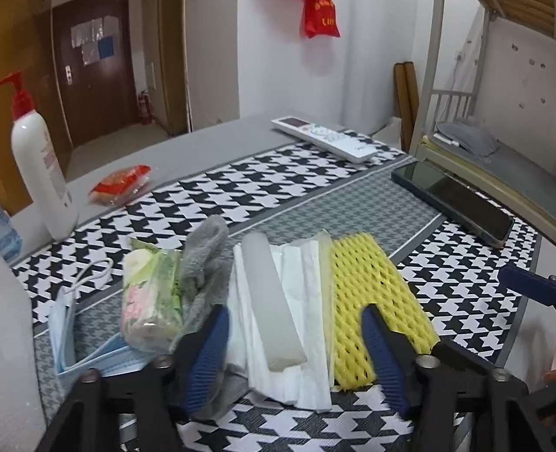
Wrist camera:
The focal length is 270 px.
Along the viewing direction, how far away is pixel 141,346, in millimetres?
~120 mm.

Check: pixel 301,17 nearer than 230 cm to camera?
Yes.

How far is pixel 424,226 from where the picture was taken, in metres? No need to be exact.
~0.25 m.

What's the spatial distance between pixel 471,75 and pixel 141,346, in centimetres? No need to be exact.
~235 cm.

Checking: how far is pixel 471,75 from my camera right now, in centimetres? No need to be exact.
~140 cm.

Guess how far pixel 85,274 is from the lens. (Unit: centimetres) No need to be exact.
~20 cm.

